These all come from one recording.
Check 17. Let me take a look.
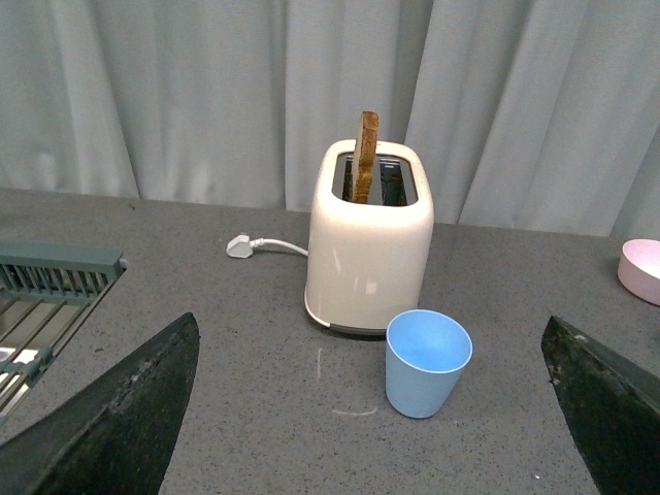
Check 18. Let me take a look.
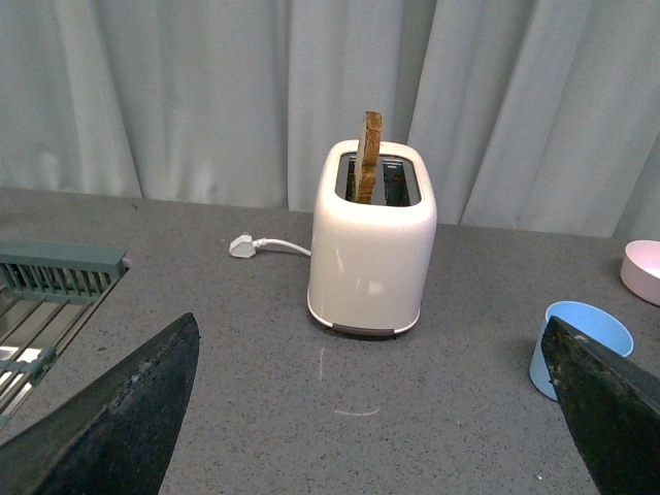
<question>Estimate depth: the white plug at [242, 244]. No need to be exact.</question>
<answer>About 0.60 metres</answer>
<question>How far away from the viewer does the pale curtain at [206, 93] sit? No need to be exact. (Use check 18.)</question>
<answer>About 0.64 metres</answer>
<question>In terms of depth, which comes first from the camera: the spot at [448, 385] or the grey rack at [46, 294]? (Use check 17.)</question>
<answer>The spot at [448, 385]</answer>
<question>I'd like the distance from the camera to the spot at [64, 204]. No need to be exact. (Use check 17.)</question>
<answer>About 0.72 metres</answer>
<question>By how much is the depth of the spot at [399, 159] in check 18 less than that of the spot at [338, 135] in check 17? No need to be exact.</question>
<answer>0.12 metres</answer>
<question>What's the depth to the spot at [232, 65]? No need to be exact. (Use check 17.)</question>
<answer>About 0.61 metres</answer>
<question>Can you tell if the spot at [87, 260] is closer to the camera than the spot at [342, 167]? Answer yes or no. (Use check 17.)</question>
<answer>No</answer>
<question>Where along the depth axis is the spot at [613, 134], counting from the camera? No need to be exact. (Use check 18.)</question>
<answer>About 0.62 metres</answer>
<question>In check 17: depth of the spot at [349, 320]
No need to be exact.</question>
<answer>About 0.46 metres</answer>
